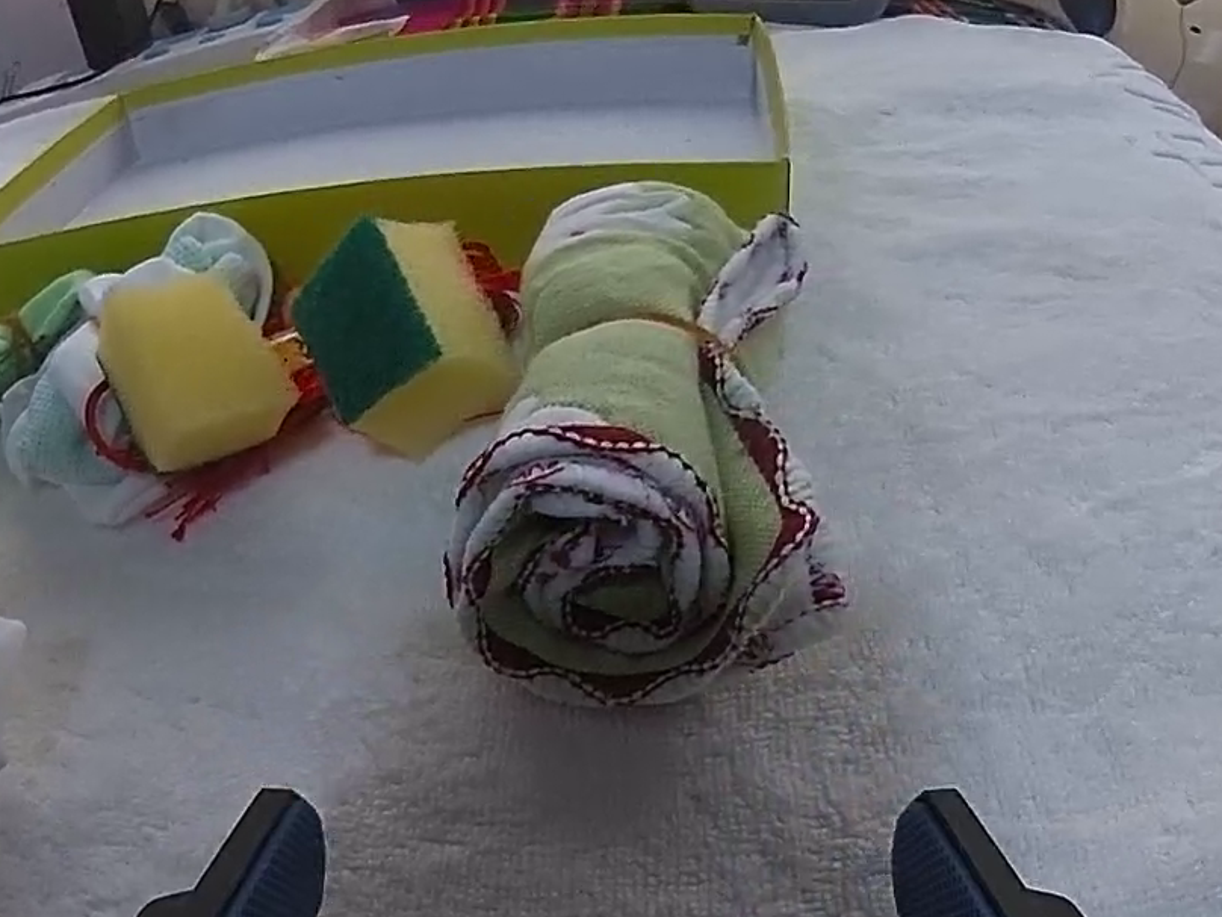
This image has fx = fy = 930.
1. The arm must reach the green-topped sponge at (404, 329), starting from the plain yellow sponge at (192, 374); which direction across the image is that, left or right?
Right.
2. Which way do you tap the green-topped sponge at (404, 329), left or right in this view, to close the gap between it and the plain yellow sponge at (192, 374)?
Left.
